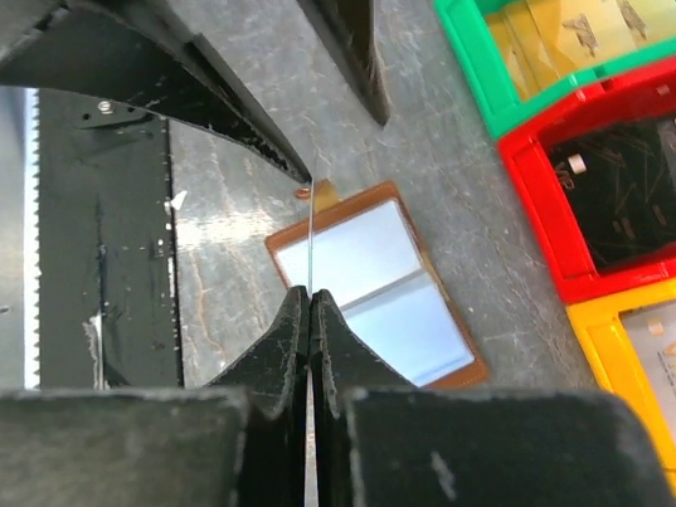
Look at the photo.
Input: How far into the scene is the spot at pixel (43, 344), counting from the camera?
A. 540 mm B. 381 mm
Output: B
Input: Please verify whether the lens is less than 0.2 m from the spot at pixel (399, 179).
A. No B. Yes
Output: A
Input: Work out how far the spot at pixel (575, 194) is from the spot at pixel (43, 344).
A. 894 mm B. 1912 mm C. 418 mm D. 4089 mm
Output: C
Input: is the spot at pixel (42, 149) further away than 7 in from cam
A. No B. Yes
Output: B
